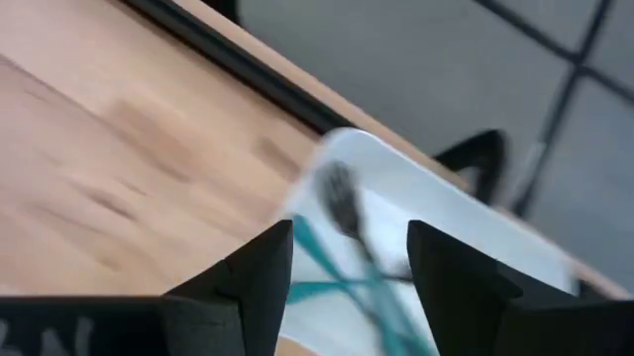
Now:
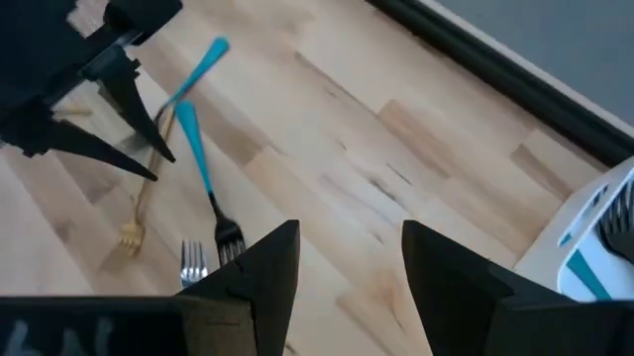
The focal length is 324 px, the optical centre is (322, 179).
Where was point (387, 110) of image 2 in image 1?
[114, 111]
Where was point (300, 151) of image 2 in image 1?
out of view
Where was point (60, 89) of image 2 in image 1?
moved
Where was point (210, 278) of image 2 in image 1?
on the gripper
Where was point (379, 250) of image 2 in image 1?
[112, 279]
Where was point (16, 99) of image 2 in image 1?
moved
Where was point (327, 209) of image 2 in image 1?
[39, 242]
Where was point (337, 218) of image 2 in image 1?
[53, 251]
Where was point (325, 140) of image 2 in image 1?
[31, 156]
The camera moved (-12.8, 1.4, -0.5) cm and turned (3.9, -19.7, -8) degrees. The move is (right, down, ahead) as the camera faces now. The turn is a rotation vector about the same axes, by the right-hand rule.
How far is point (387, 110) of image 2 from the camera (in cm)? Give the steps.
Same point in image 1: (114, 111)
Lens distortion: small
With the camera's turn undone = (114, 111) rotated by (-3.9, 19.7, 8) degrees = (256, 124)
Shift in x = 256 - 387 = -131 px
Pixels from centre = 256 - 322 = -66 px
Depth = (focal length × move right - pixels from centre × move ahead) / shift = (324 × (-12.8) - (-66) × (-0.5)) / (-131) = (-4147.2 - 33) / (-131) = -4180.2 / (-131) = 31.9 cm
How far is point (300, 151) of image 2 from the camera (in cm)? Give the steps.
Same point in image 1: out of view, so can't triangulate
Estimated depth ≈ 31.4 cm
